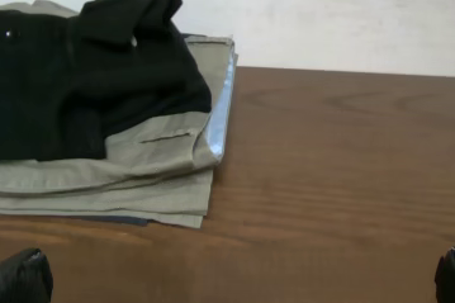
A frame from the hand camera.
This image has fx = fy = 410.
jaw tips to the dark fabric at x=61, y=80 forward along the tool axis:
24.7 cm.
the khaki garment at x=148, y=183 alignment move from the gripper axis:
Left: 7.6 cm, down: 11.1 cm.
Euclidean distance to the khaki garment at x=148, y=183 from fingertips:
24.1 cm.
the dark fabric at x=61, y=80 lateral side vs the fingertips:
Left.
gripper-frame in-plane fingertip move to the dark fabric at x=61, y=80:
Left: 15.1 cm, down: 4.3 cm.
